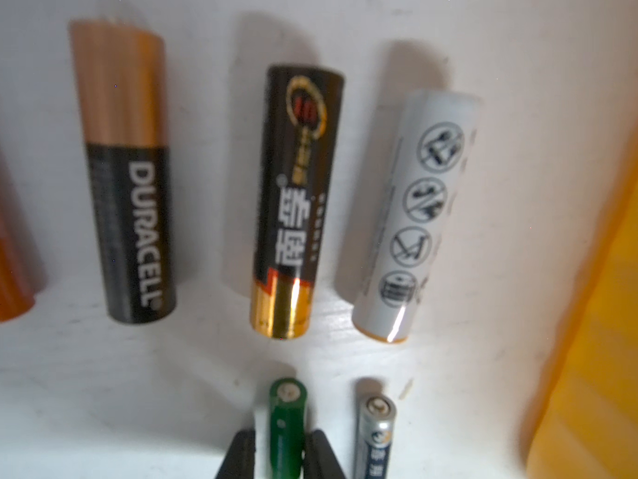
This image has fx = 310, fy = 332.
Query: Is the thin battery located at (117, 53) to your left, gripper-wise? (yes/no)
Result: yes
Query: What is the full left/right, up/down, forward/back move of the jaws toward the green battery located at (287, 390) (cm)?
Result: 0.1 cm to the right, 2.3 cm up and 0.2 cm back
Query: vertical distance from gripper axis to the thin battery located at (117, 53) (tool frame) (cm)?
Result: 9.3 cm up
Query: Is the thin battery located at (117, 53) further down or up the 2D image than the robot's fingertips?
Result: up
